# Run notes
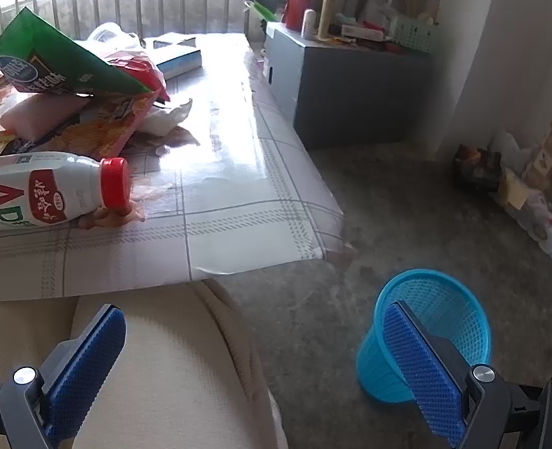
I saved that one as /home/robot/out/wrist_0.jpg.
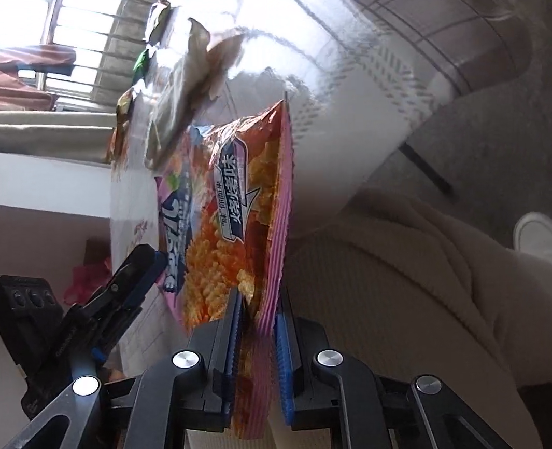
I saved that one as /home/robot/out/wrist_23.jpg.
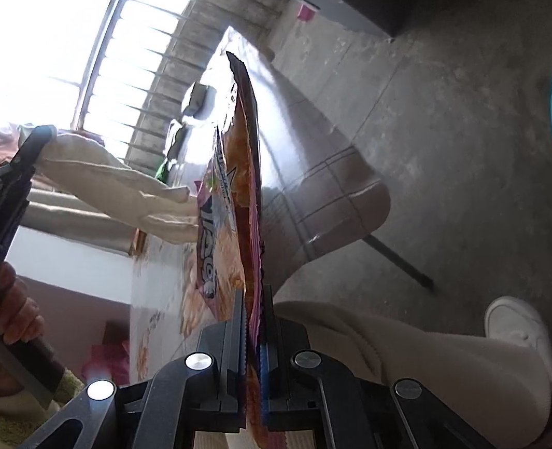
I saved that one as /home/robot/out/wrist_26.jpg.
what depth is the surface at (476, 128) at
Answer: about 568 mm
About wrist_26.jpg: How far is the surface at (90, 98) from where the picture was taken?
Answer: about 1914 mm
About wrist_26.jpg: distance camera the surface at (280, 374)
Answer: about 78 mm
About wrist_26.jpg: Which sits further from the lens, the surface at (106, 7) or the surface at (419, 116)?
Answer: the surface at (106, 7)
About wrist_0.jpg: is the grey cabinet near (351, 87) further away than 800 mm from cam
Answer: yes
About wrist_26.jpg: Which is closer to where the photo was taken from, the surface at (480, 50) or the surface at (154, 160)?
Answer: the surface at (480, 50)
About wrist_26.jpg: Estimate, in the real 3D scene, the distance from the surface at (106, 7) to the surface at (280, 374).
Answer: about 2378 mm
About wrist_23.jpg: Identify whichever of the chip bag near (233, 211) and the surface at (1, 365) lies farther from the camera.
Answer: the surface at (1, 365)
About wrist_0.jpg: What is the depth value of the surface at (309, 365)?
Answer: about 639 mm
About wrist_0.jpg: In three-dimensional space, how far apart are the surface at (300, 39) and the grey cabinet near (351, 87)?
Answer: about 239 mm
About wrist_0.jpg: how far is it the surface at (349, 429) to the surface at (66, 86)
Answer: about 746 mm
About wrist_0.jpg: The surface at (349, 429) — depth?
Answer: about 545 mm
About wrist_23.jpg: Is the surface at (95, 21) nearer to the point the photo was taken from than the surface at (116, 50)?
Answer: yes
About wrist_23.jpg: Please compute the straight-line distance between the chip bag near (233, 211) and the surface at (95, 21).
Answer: about 2330 mm
